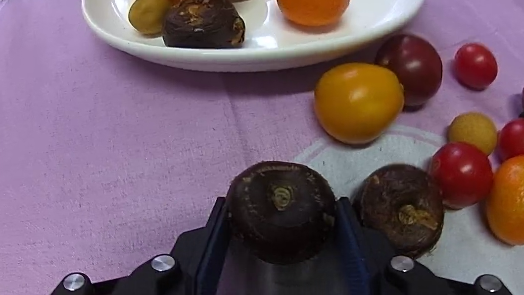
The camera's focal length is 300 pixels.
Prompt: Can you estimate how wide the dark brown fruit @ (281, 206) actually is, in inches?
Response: 1.5 in

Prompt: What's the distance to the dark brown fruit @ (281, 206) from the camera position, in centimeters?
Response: 10.8 cm

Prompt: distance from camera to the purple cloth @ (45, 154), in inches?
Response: 5.3 in

